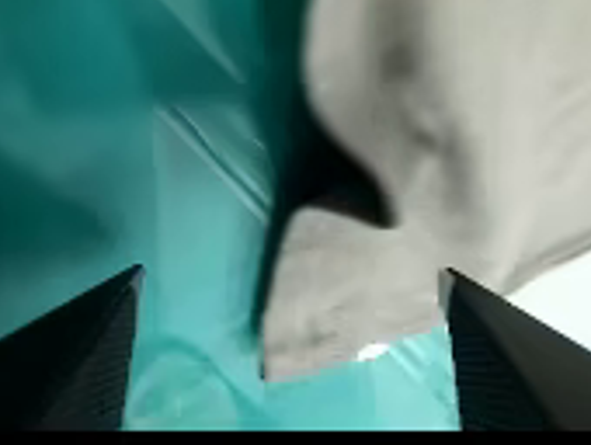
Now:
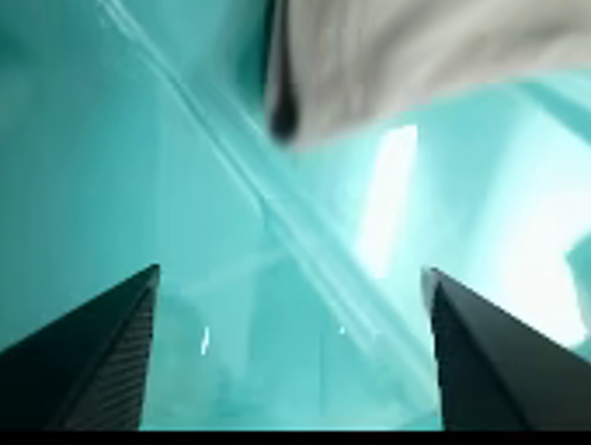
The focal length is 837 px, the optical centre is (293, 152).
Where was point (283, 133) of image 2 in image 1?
moved
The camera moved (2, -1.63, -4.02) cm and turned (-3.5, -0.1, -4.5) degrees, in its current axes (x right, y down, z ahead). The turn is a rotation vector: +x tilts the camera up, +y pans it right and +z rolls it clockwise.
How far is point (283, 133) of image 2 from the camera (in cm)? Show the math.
In image 1: it moved, so can't triangulate
Depth ≈ 24.0 cm
